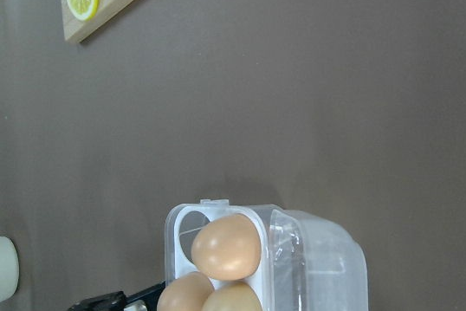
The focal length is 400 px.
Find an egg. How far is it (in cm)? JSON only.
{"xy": [226, 246], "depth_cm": 24.8}
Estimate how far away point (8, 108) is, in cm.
67.6
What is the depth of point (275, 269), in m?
0.233
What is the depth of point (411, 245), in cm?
23.2
